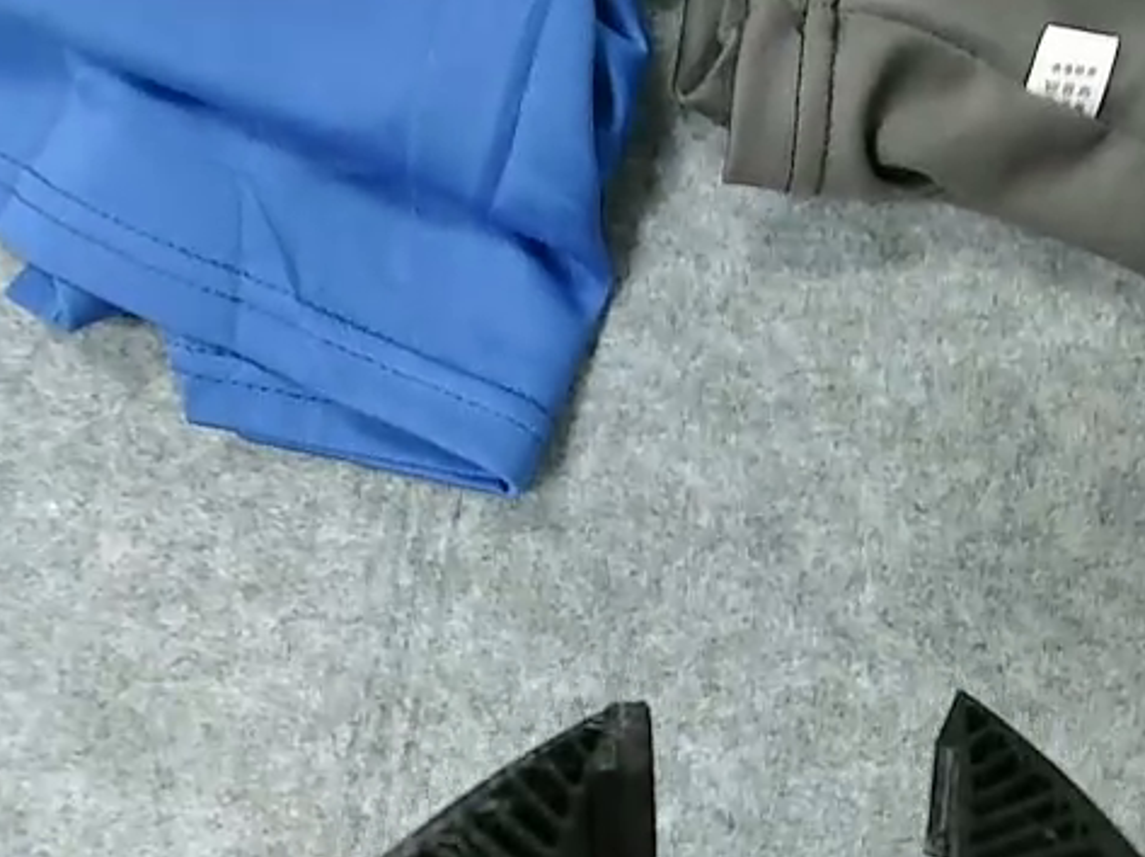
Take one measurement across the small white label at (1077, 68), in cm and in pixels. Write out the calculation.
Physical span ~ 1.6 cm
Endpoints: (1034, 54), (1109, 79)
Span in pixels = sqrt((1109 - 1034)**2 + (79 - 54)**2) = 79 px
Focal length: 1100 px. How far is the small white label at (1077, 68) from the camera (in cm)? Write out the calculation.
Depth = focal length * physical span / span in pixels = 1100 * 1.6 / 79 = 22.3 cm
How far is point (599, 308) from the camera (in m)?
0.23
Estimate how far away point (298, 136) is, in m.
0.21
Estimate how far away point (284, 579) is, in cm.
24.2
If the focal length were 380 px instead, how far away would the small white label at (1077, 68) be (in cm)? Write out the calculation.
Depth = focal length * physical span / span in pixels = 380 * 1.6 / 79 = 7.7 cm
